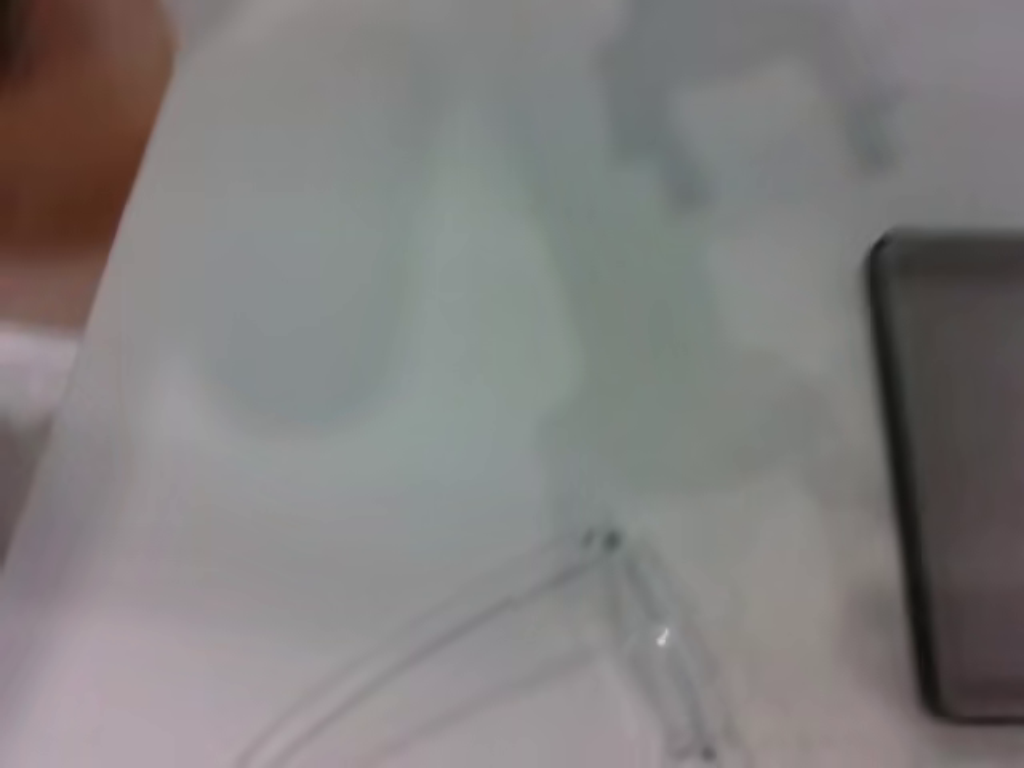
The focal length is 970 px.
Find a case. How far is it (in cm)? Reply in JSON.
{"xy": [956, 482], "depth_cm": 32.9}
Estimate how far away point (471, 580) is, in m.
0.32
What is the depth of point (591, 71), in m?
0.40
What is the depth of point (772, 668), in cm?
31.1
